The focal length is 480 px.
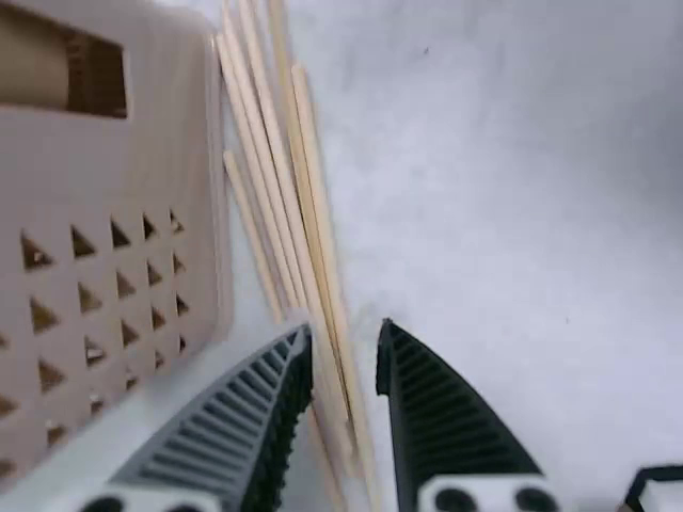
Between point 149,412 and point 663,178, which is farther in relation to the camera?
point 149,412

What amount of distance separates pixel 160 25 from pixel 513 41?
0.130m

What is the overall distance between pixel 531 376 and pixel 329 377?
0.087 metres

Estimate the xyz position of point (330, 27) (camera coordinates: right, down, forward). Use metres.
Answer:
(-0.005, -0.094, 0.197)

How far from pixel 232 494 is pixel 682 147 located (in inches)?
7.26

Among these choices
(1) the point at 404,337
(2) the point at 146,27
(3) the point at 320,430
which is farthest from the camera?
(3) the point at 320,430

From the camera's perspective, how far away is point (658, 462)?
0.191m

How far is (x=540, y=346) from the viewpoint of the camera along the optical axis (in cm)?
19.6

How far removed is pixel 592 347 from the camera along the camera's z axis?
19.1 cm

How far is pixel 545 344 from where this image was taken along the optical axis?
19.6 cm

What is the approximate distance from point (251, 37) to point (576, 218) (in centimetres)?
15.1

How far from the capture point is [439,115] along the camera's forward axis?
0.630 ft

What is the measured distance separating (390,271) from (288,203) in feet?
0.175

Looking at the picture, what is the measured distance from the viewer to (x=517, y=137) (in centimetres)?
18.6

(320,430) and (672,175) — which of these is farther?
(320,430)

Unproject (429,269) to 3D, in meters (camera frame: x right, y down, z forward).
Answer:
(0.037, 0.005, 0.203)

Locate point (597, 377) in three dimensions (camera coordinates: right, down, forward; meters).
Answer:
(0.101, 0.048, 0.192)

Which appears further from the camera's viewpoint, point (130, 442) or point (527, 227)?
point (130, 442)

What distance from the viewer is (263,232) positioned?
22.0cm

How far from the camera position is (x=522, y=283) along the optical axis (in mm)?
194

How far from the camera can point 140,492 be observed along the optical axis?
76 millimetres

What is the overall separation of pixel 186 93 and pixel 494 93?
0.398ft

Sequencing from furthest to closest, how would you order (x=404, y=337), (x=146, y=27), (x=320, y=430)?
(x=320, y=430)
(x=146, y=27)
(x=404, y=337)
